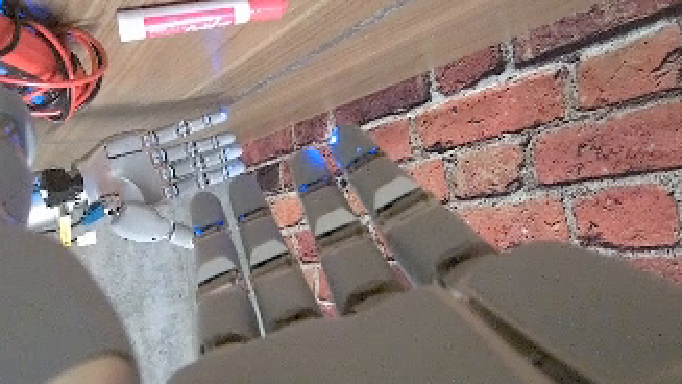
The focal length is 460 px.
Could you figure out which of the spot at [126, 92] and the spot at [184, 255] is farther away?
The spot at [184, 255]
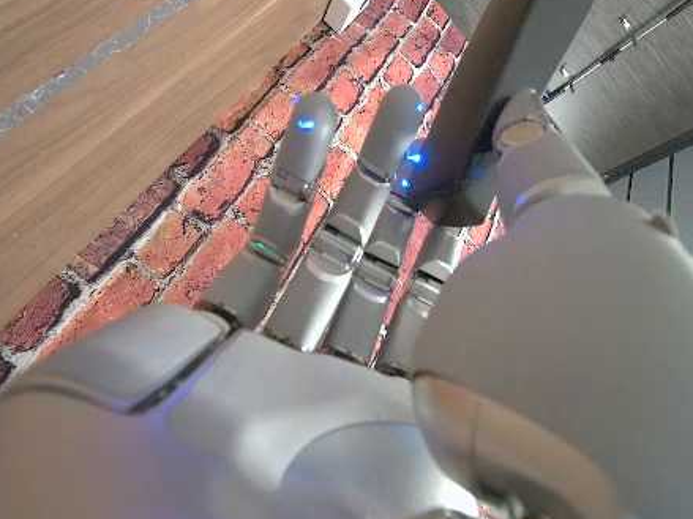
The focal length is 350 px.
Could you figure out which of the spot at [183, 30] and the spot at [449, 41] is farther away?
The spot at [449, 41]
